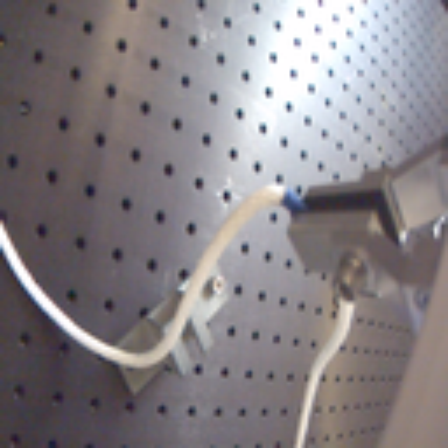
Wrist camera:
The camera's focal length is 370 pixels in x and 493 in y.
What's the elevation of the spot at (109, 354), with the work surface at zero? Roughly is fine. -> ~2 cm
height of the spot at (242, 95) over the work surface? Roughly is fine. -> ~0 cm
